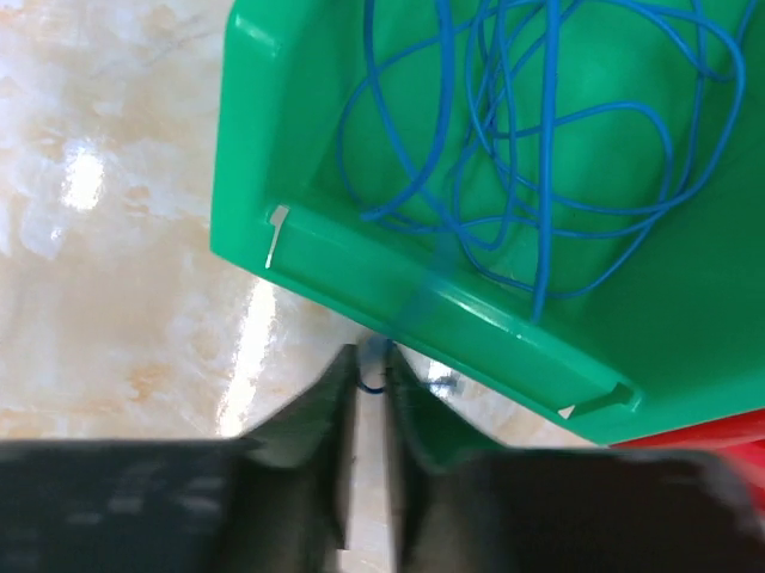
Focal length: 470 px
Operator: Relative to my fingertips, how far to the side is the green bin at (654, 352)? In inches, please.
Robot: right 3
